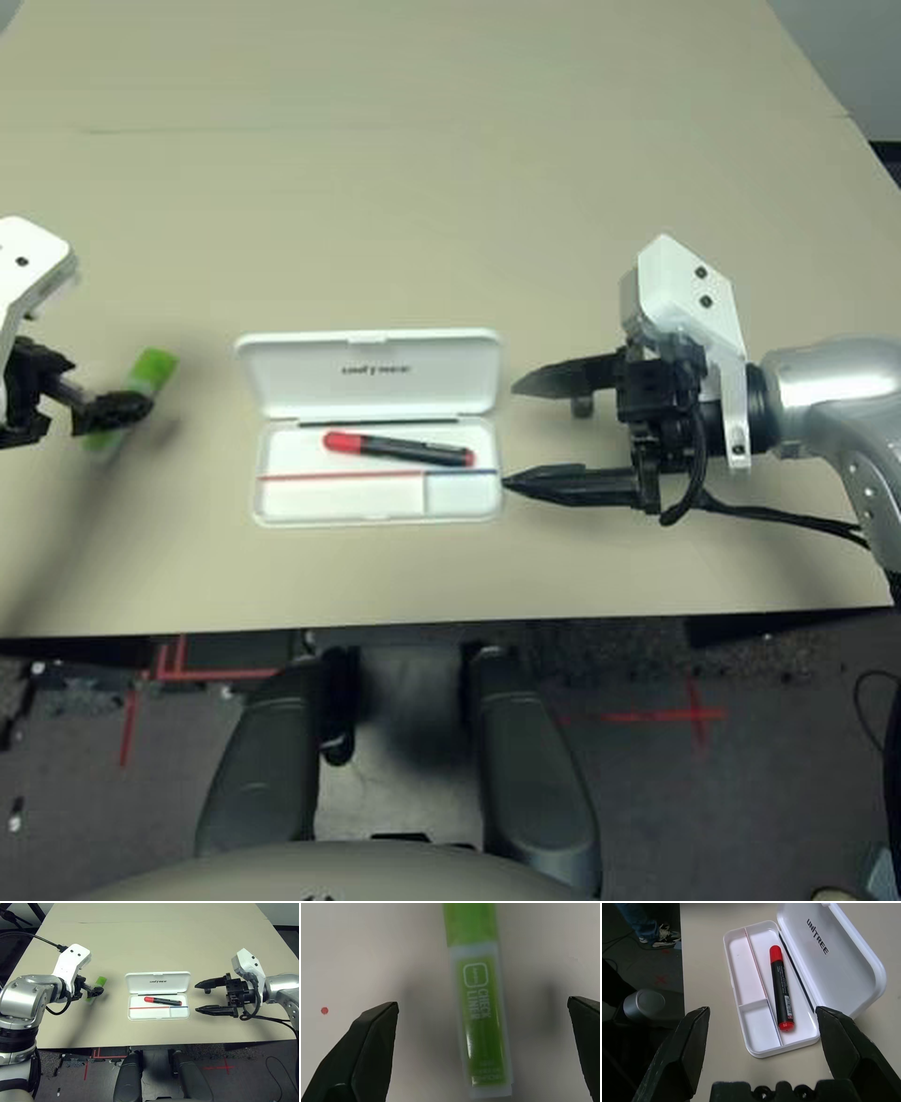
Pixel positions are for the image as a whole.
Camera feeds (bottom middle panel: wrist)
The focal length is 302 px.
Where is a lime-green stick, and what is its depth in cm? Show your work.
Location: (479, 1015)
Opposite edges: (457, 988), (501, 983)
Size in the image = sqrt((501 - 457)**2 + (988 - 983)**2) = 44 px
Real size ~ 2.1 cm
Depth = focal length * real size / size in the image = 302 * 2.1 / 44 = 14.4 cm
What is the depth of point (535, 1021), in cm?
15.0
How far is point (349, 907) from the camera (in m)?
0.161
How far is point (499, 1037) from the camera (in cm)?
14.1
